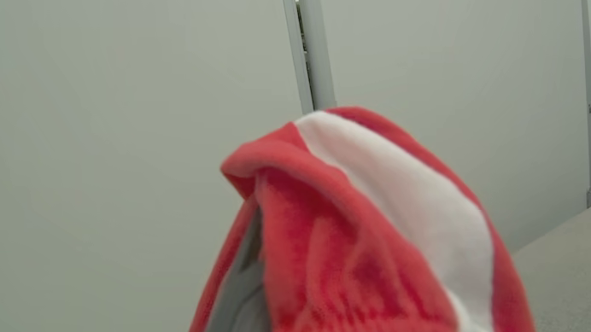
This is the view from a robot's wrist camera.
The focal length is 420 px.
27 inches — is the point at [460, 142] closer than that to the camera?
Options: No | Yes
No
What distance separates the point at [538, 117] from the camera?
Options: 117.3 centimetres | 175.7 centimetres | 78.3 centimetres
117.3 centimetres
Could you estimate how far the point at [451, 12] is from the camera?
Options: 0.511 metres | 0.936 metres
0.936 metres
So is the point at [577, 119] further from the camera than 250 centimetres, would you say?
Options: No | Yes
No
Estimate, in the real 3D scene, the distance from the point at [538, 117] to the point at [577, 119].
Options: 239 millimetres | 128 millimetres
239 millimetres
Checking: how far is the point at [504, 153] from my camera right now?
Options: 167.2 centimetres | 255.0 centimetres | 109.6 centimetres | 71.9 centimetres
109.6 centimetres
